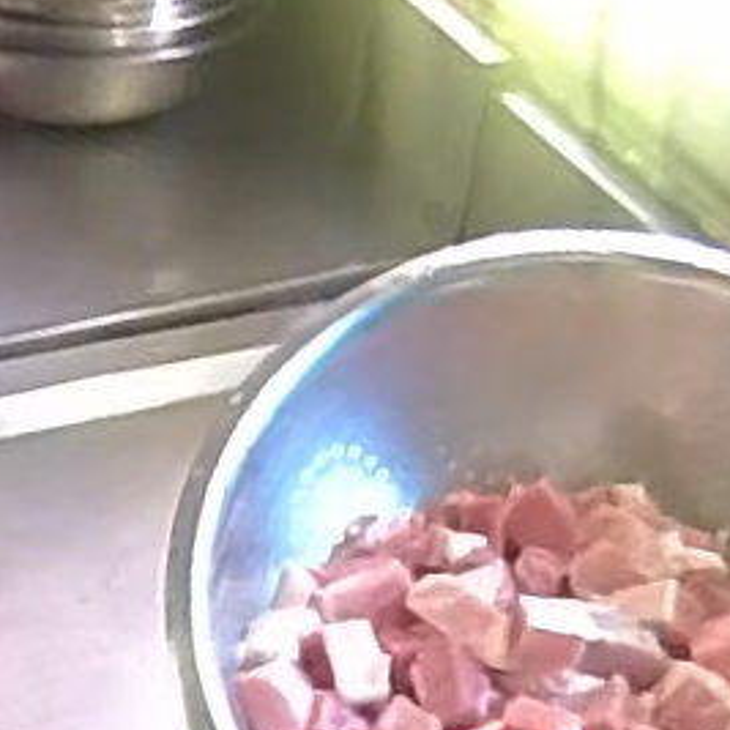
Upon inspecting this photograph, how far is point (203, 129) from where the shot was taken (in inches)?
52.66

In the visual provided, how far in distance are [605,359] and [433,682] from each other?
176 millimetres

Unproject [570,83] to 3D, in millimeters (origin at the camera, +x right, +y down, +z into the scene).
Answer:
(146, -200, 1132)

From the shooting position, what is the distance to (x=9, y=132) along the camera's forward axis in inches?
51.24

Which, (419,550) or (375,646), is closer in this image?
(375,646)

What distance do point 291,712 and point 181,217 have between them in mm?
750

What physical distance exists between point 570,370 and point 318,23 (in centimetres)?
65.8

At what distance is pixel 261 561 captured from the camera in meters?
0.733

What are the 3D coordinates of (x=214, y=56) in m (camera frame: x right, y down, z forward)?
(-0.125, -0.255, 1.309)

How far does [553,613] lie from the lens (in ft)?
2.353

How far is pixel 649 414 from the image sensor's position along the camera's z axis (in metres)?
0.753

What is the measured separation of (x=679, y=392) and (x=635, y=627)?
0.376 feet

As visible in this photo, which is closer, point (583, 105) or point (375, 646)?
point (375, 646)

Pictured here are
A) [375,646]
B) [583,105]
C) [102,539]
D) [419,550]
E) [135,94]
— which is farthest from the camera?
[135,94]

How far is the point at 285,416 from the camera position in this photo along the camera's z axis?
0.740m

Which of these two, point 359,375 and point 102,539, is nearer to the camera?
point 359,375

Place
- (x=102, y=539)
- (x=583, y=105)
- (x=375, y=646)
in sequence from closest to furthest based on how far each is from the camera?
(x=375, y=646) < (x=102, y=539) < (x=583, y=105)

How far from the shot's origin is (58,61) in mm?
1289

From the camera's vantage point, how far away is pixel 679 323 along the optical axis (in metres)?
0.738

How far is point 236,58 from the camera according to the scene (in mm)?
1323

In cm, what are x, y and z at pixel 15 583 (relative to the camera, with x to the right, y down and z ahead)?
(-21.0, 13.1, 91.7)

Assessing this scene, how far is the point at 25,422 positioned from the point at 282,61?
434 mm

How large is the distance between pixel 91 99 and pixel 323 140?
19.7cm
